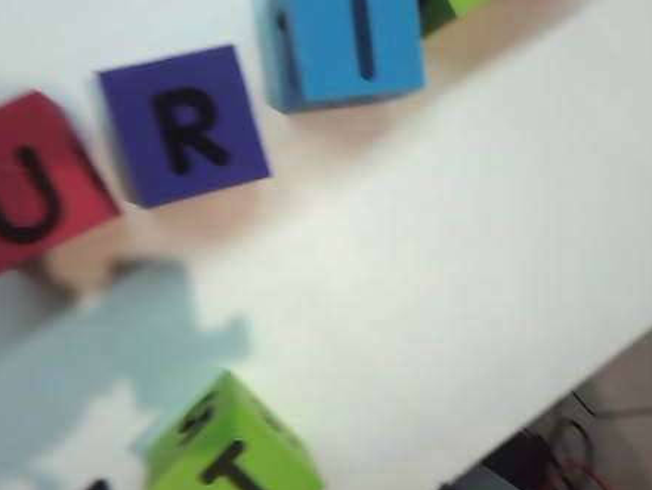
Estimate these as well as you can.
> Which one's further back, pixel [589, 153] or pixel [19, 67]?
Pixel [589, 153] is further.
> Give the 3D distance separating pixel [530, 37] and pixel [360, 464]. No need to be exact.
Close to 9 inches.
> In this image, which is closer: pixel [605, 11] or pixel [210, 400]?
It looks like pixel [210, 400] is nearer.
> What's the camera depth reading for pixel [360, 464]? No need to be exact.
The depth is 13 inches.
> Find the real distance, not the image one, between pixel [589, 153] and pixel [289, 98]. No need to be exact.
Roughly 6 inches in a straight line.
> Less than 20 inches from the camera: is that where pixel [530, 37] is? (Y/N)
Y
